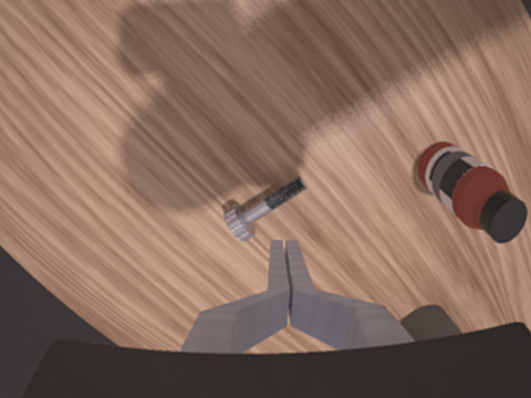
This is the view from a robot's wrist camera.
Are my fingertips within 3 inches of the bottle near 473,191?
No.

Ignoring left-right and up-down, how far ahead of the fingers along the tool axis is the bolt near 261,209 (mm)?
About 129 millimeters, forward only.

